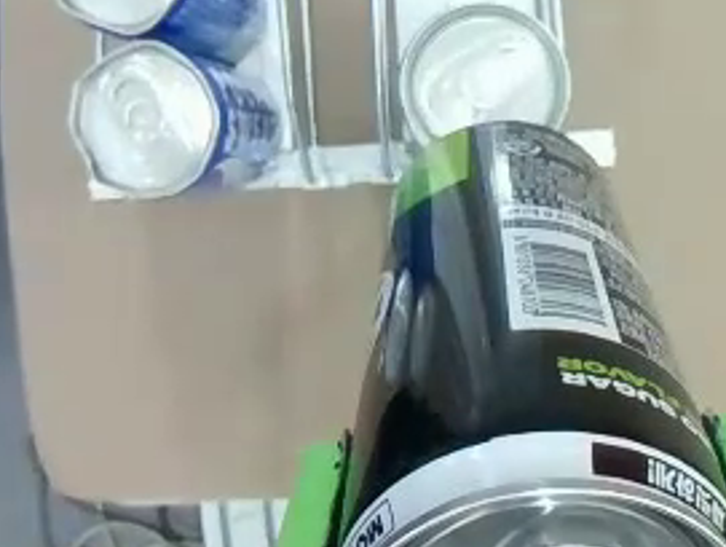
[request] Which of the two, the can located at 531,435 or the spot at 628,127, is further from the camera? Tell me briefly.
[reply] The spot at 628,127 is deeper.
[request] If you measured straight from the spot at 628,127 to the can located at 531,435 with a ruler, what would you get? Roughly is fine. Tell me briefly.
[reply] approx 35 centimetres
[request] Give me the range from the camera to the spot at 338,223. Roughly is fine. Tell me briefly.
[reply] I'd say 46 centimetres.
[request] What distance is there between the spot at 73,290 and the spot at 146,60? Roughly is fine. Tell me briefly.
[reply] That's roughly 19 centimetres.
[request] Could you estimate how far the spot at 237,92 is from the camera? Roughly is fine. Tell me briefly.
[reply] Its depth is about 36 centimetres.
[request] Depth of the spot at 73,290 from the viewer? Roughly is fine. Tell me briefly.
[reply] 47 centimetres or so.
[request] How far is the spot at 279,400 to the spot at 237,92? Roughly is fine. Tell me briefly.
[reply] My estimate is 17 centimetres.
